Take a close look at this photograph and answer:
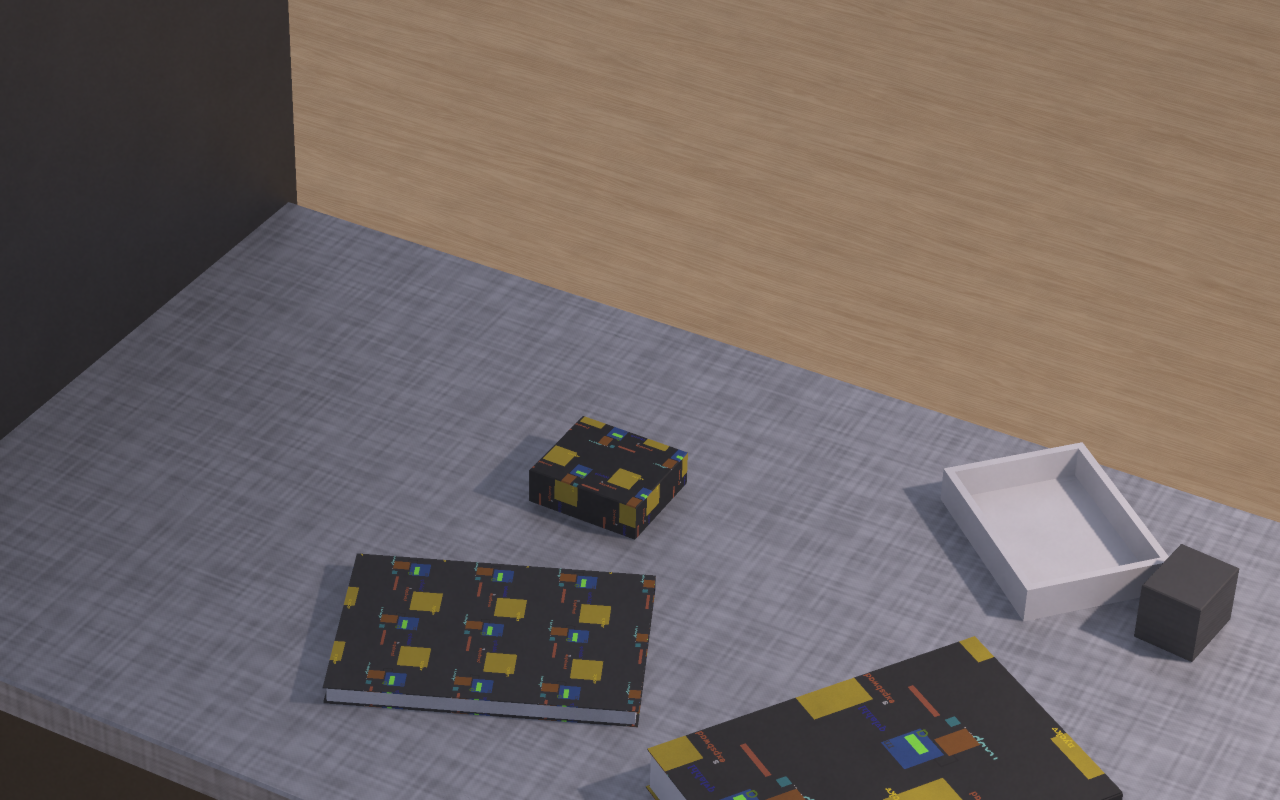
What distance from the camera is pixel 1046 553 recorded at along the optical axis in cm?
209.6

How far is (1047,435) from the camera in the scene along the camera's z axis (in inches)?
145.17

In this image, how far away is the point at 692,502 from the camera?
2.136 metres

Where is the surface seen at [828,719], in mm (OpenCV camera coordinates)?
(117, 197, 1909)

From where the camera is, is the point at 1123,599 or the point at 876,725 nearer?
the point at 876,725

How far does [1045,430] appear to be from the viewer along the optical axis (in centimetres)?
369.5

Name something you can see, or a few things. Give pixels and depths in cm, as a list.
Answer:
- book [492, 640]: 199.0 cm
- box [608, 477]: 211.0 cm

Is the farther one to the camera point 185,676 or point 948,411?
point 948,411

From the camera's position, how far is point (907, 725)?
1.906 m

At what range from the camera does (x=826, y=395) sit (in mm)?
2244

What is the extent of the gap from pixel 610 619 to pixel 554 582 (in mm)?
52

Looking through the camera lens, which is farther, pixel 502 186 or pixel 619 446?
pixel 502 186

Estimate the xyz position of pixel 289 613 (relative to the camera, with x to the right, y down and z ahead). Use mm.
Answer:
(-230, 140, 2028)

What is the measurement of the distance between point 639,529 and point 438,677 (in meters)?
0.210

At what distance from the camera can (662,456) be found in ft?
6.991

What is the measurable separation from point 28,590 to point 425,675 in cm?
28.3

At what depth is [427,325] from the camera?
7.555ft

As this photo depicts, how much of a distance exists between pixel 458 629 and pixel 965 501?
14.32 inches
